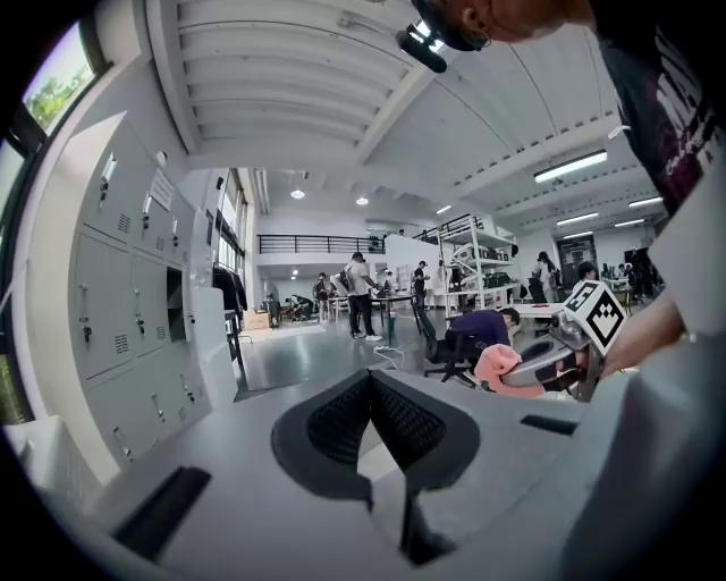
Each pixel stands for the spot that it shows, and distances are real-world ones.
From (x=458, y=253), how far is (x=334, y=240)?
16.404 ft

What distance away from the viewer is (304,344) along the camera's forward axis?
9.466 ft

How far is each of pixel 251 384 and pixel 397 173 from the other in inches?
122.89

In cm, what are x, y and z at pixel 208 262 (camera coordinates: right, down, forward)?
(-212.9, -34.7, 183.9)

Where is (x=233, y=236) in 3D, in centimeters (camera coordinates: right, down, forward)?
(-327.6, -128.9, 356.1)

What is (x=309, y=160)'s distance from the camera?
156.6 centimetres

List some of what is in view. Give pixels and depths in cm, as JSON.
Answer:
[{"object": "pink cloth", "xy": [499, 365], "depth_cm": 18.8}]

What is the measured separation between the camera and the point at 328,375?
1708 mm

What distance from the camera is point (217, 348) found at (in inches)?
42.08

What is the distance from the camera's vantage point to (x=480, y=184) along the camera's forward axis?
220.8 cm

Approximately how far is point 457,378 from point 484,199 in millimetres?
3570

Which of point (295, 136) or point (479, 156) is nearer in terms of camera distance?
point (295, 136)

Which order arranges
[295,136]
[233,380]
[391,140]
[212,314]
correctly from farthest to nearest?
[391,140] → [295,136] → [233,380] → [212,314]

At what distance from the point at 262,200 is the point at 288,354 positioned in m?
5.681

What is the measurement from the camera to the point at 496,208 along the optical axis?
3.367 metres

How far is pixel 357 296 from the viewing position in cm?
299.8

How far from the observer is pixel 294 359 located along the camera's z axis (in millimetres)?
2208

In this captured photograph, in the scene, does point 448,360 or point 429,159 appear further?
point 429,159
